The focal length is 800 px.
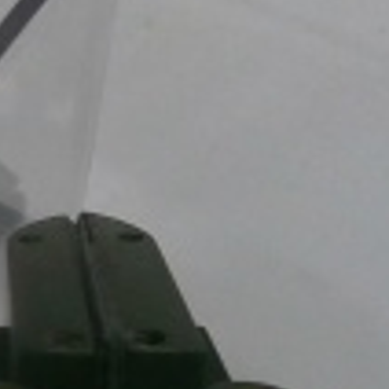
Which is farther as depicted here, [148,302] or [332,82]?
[332,82]

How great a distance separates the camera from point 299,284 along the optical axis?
0.158 meters

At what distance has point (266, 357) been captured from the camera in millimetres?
149

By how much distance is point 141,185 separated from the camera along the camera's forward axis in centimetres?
16.2

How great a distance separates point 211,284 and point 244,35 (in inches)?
2.41

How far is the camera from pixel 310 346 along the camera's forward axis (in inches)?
5.98

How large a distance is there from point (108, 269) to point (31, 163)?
71mm

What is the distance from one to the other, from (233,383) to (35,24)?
12.1cm

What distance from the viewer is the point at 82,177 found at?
160 millimetres

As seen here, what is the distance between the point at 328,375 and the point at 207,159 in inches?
1.89

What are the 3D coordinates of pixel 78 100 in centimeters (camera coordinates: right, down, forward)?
(-2.5, -2.0, 16.9)

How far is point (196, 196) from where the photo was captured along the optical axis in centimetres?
16.3

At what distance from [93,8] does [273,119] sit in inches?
1.85

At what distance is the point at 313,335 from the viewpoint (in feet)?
0.502

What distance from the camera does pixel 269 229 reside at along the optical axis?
0.532 ft

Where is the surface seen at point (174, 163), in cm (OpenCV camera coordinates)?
(-0.5, -0.6, 16.6)

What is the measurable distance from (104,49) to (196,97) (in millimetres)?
23

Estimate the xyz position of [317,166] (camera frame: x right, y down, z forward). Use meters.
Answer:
(0.023, -0.005, 0.172)

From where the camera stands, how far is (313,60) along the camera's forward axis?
0.607 ft
